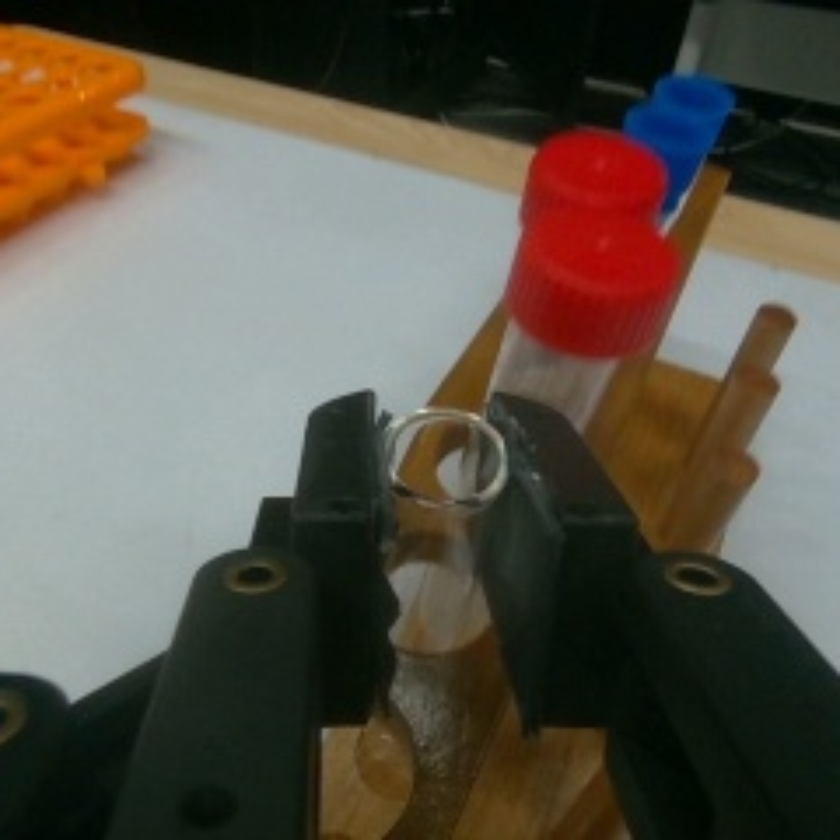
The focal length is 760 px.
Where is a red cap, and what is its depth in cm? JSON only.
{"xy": [596, 267], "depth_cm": 9.4}
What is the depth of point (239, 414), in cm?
26.3
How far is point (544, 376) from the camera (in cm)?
8.6
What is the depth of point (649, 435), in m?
0.235
